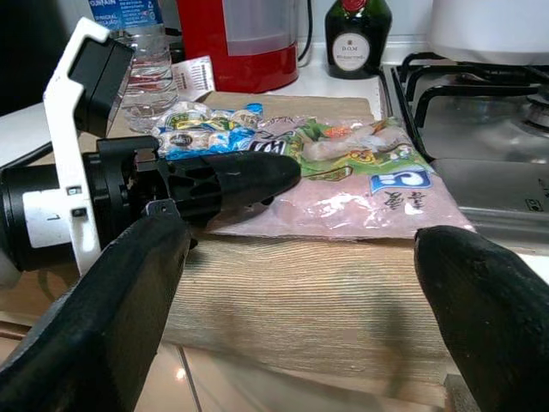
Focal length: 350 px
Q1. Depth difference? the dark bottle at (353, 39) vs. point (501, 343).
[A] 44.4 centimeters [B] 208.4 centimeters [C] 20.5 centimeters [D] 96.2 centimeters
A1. A

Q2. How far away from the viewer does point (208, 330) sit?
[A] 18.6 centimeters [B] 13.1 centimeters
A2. A

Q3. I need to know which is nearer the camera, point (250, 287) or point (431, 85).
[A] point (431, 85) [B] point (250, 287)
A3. B

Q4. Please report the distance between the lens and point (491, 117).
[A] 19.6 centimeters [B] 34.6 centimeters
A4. B

